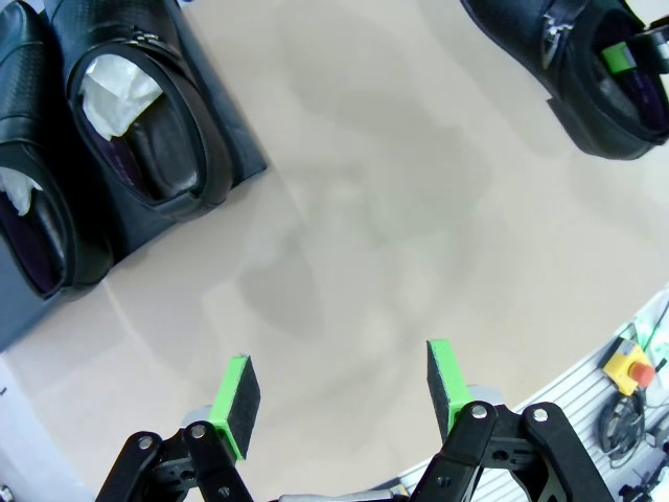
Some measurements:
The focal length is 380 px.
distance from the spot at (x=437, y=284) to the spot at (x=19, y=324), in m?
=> The 3D distance between the spot at (x=437, y=284) and the spot at (x=19, y=324) comes to 0.454 metres.
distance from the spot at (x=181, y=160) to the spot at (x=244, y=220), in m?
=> The 3D distance between the spot at (x=181, y=160) and the spot at (x=244, y=220) comes to 0.125 metres.
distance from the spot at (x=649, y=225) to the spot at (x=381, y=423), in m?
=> The 3D distance between the spot at (x=649, y=225) and the spot at (x=381, y=423) comes to 0.444 metres.
